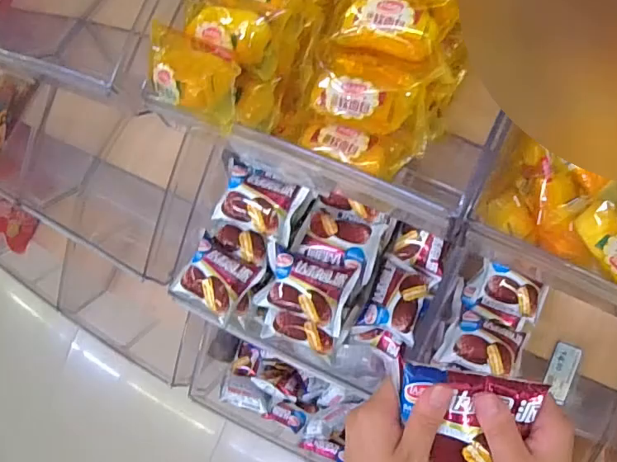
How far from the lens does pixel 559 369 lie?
1.931 feet

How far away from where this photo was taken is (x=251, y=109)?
42.0 centimetres

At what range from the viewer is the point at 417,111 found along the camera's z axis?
395mm

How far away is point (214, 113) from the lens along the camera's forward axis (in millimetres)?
390

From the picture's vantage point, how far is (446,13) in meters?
0.409

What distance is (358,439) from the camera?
11.27 inches

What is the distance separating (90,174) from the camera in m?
0.838

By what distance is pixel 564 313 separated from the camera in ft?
1.986

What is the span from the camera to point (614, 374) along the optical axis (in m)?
0.567
